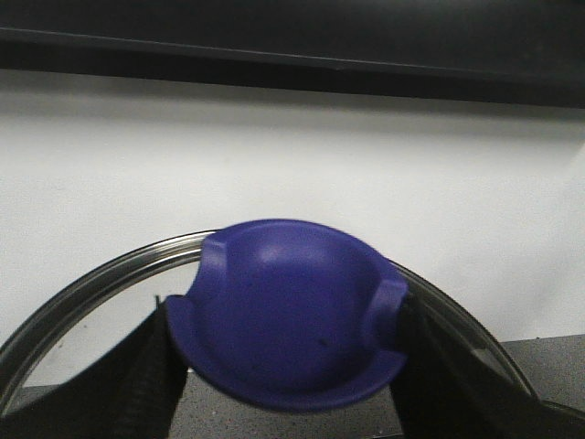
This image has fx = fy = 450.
Operator: distance from camera to the spot at pixel (526, 16), in centimeters?
Robot: ~34.3 centimetres
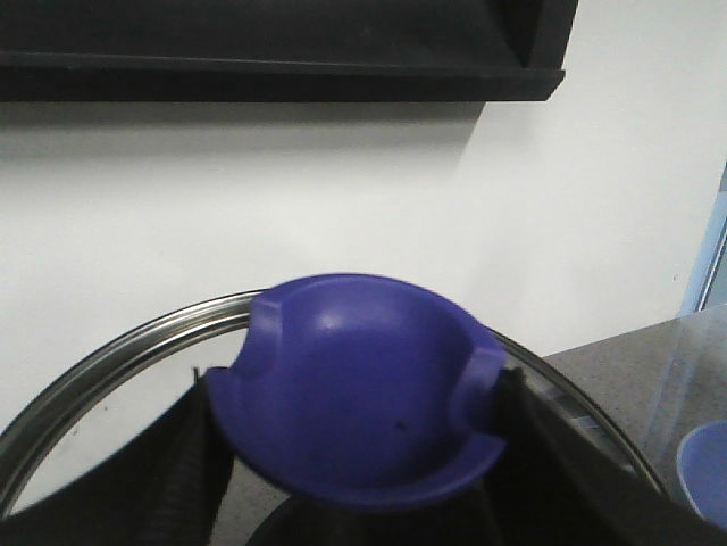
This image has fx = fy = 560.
Operator: distance from camera to the spot at pixel (56, 188), in centimeters?
Robot: ~33.8 centimetres
